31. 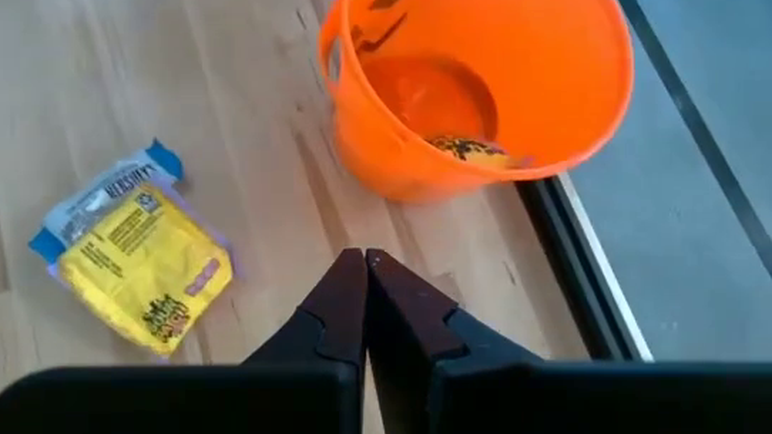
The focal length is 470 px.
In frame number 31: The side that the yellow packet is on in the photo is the left.
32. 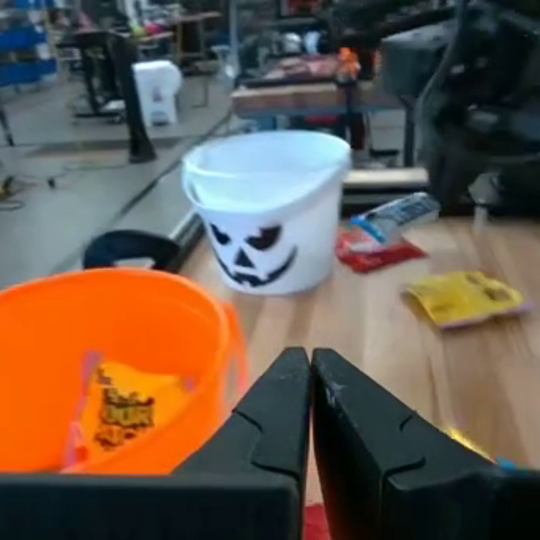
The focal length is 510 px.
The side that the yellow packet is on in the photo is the right.
